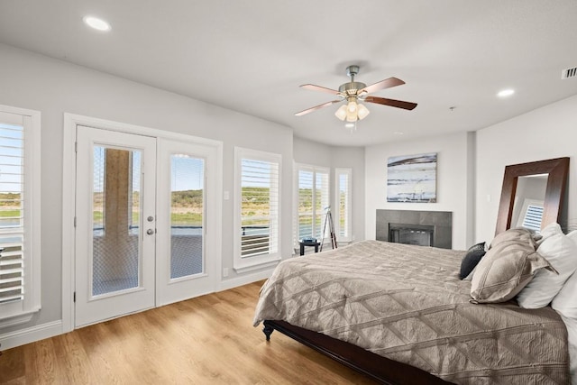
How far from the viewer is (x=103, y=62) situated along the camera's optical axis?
265 centimetres

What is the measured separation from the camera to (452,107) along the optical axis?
12.4ft

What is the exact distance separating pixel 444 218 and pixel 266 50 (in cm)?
467

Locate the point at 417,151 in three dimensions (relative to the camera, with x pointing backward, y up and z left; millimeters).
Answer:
(-5680, 862, -2688)

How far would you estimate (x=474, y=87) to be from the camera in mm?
3107

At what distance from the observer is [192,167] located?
361 centimetres

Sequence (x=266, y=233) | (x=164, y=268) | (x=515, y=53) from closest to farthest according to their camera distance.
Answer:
(x=515, y=53)
(x=164, y=268)
(x=266, y=233)

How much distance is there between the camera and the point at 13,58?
2391 mm

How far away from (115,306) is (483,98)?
4961 mm

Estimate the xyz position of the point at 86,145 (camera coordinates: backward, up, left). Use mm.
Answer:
(-2770, 475, 2050)

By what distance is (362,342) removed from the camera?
1.88 m

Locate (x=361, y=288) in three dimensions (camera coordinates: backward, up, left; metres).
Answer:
(-2.00, -0.71, -0.53)

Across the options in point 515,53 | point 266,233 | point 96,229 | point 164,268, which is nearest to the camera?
point 515,53

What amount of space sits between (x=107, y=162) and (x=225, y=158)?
4.81ft

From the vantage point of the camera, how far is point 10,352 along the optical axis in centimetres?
229

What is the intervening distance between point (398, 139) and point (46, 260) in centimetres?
585

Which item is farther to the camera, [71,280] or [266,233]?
[266,233]

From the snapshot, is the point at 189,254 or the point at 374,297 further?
the point at 189,254

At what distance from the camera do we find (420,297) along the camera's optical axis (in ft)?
5.80

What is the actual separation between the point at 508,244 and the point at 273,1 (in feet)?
7.45

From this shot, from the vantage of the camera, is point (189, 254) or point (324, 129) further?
point (324, 129)

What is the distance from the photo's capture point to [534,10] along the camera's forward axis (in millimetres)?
1831

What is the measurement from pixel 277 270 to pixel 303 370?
82 cm
